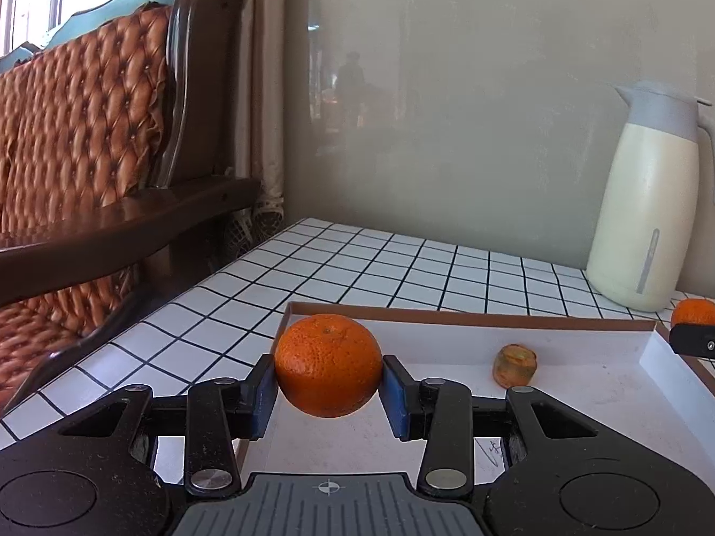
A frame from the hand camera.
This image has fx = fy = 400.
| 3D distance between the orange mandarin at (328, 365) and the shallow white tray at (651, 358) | 325 mm |
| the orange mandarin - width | 36 mm |
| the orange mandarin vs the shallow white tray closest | the orange mandarin |
